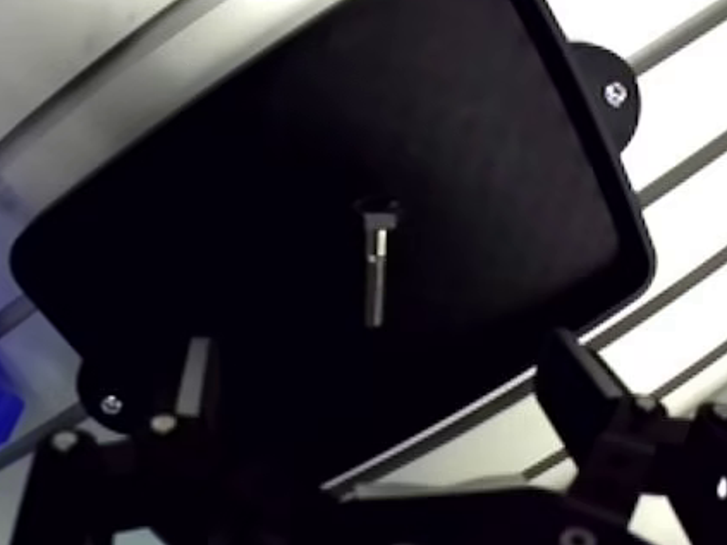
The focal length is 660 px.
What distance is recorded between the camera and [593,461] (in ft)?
0.35

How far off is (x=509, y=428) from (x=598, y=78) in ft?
0.51

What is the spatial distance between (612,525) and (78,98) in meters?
0.20

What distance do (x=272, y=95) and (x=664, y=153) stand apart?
153mm

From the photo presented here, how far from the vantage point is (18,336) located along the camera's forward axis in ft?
0.77

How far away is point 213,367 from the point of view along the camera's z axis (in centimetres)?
14.6

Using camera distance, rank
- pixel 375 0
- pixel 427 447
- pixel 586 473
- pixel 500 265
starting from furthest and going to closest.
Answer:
pixel 427 447 > pixel 500 265 > pixel 375 0 > pixel 586 473

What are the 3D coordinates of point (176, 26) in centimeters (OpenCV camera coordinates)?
(-6.0, -8.2, 20.1)

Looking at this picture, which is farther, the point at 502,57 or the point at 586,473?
the point at 502,57

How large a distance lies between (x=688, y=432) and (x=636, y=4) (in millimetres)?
158

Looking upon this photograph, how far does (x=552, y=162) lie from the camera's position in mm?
229

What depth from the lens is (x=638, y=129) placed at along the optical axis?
0.769ft

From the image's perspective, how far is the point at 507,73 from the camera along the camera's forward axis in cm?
21.4

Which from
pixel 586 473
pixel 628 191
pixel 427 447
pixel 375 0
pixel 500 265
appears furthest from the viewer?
pixel 427 447

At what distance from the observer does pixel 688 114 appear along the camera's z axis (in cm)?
23.5

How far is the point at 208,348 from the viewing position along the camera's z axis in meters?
0.16

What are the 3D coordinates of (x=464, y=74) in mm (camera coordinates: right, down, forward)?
(35, -65, 212)

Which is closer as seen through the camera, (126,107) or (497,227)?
(126,107)

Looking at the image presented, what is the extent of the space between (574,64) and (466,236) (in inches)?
2.87

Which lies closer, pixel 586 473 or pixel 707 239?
pixel 586 473

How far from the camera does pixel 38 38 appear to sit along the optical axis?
0.19 metres

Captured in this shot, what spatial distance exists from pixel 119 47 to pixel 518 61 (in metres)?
0.14

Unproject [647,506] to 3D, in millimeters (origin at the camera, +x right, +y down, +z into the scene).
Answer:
(157, 123, 317)
